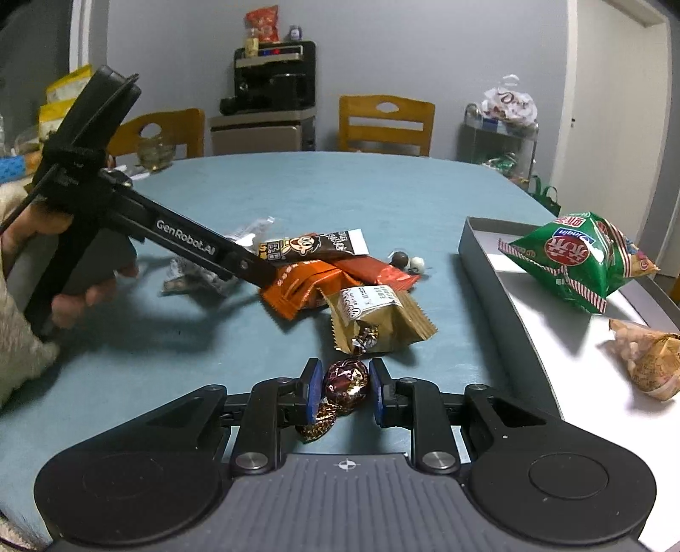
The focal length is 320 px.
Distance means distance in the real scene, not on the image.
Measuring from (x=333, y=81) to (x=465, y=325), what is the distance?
1521 mm

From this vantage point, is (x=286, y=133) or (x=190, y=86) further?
(x=190, y=86)

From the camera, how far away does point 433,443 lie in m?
0.06

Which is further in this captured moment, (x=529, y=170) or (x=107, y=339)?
(x=529, y=170)

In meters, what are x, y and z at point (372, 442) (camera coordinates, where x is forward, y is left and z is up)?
(0.143, -0.012, -0.073)

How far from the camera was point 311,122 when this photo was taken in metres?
1.34

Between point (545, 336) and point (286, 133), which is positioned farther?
point (286, 133)

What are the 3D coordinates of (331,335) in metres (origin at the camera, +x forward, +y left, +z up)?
(0.208, 0.010, -0.028)

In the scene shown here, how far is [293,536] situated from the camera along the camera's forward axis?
0.129ft

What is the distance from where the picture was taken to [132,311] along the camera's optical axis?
0.22 m

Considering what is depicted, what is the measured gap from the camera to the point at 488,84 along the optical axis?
47.49 inches

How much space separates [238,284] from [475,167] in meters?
0.63

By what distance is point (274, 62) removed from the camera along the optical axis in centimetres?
116.7

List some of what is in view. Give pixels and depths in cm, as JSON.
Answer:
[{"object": "foil candy", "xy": [345, 381], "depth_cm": 14.0}, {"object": "tray", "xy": [489, 271], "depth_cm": 21.1}]

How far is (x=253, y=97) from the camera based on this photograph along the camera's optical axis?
4.250 feet

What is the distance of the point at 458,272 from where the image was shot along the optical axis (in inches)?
10.76

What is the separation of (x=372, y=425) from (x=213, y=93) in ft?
5.98

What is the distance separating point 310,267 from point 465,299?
0.12m
